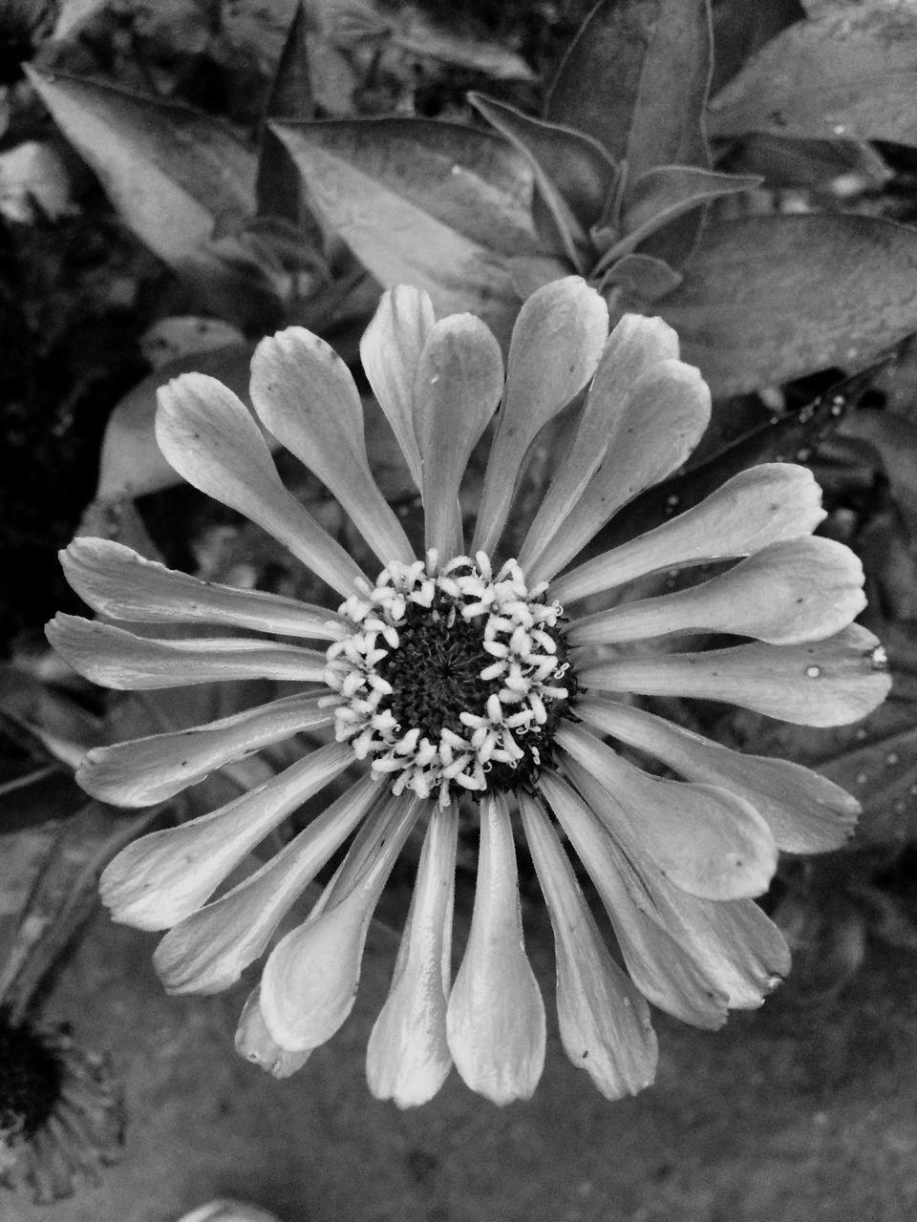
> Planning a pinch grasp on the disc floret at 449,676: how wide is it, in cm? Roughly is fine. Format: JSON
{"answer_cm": 2}
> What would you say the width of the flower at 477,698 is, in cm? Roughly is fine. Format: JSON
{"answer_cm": 7}
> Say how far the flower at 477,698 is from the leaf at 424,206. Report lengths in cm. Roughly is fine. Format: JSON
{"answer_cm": 5}
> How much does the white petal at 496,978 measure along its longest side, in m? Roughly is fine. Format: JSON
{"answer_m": 0.03}
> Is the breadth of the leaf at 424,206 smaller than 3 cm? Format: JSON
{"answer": true}
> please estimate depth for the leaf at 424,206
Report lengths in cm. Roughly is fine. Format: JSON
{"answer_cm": 18}
